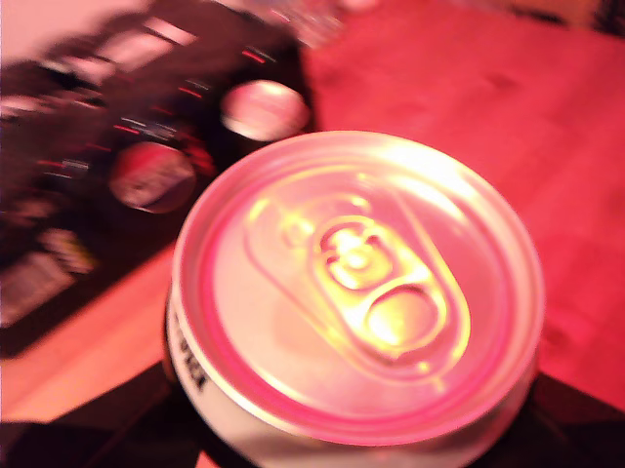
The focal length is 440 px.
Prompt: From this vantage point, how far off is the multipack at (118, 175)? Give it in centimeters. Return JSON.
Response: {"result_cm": 35.5}

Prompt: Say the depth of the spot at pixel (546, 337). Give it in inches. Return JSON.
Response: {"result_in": 12.4}

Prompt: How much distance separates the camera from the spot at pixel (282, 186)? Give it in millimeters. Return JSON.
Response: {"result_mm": 84}

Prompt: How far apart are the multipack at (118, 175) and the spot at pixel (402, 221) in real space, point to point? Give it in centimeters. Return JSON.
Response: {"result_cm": 32.9}

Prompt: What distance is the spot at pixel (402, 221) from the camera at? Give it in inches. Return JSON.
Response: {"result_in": 3.2}

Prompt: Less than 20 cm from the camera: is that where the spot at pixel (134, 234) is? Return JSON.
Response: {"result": false}

